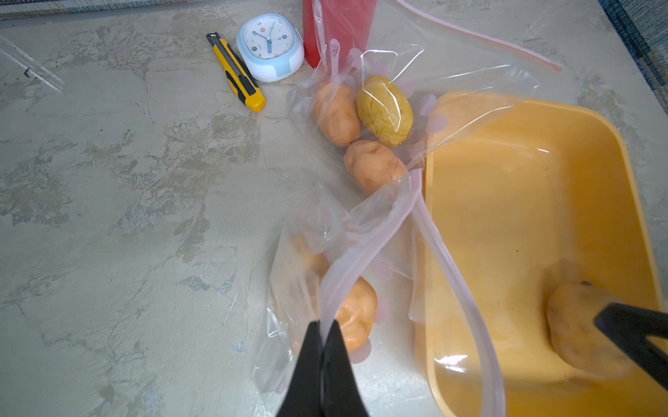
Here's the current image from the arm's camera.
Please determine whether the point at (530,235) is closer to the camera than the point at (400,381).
No.
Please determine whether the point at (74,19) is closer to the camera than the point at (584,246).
No.
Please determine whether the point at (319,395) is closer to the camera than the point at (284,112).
Yes.
